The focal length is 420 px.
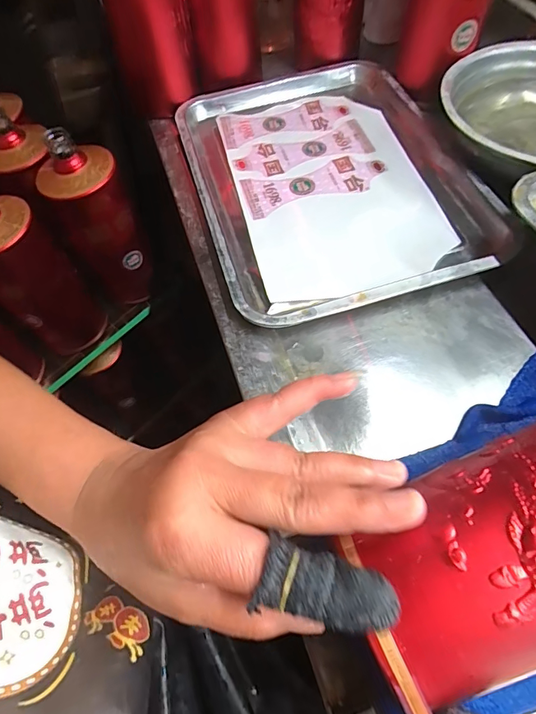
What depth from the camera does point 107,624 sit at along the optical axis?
0.698ft

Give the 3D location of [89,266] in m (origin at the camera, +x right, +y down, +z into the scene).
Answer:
(-0.212, -0.108, 0.499)

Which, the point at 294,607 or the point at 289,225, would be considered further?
the point at 289,225

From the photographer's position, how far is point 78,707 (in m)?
0.17

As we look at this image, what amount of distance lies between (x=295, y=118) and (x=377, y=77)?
0.373ft

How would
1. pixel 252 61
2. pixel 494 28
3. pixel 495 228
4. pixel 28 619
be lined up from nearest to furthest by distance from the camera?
1. pixel 28 619
2. pixel 495 228
3. pixel 494 28
4. pixel 252 61

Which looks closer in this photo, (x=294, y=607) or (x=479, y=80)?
(x=294, y=607)

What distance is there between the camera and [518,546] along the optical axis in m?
0.15

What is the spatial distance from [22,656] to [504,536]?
211 mm

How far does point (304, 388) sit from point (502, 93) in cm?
45.5

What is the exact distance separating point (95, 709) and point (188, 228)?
36.1 cm

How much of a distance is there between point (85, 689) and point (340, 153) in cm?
48.7

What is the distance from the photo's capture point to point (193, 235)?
40.4 cm

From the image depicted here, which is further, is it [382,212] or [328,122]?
[328,122]

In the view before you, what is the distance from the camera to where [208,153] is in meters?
0.47

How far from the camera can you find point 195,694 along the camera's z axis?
0.27 metres

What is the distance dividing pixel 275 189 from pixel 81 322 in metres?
0.28

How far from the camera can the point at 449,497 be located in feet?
0.57

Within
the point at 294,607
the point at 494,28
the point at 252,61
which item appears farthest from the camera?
the point at 252,61

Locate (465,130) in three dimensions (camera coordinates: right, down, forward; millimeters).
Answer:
(183, -210, 388)

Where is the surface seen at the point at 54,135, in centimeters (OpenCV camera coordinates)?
(-20.2, -20.9, 39.5)

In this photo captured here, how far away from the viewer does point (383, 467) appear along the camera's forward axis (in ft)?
0.62

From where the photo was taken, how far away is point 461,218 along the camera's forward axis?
39.8cm
